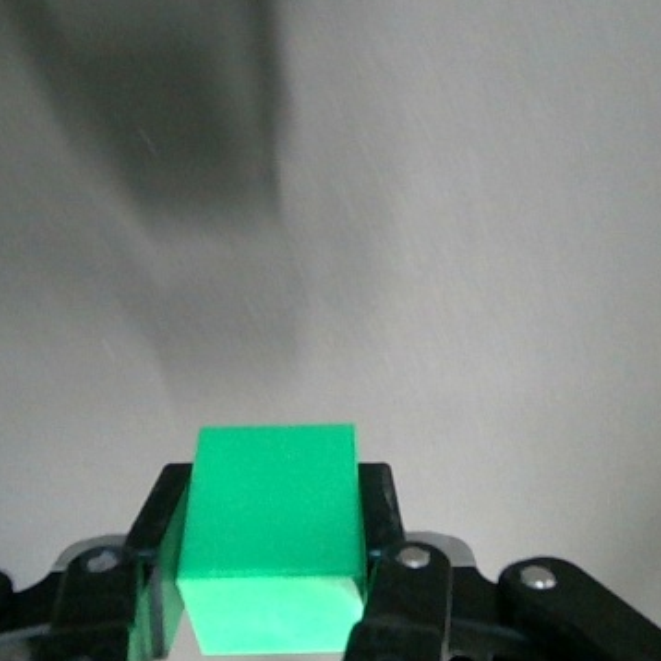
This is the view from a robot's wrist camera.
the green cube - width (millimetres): 33
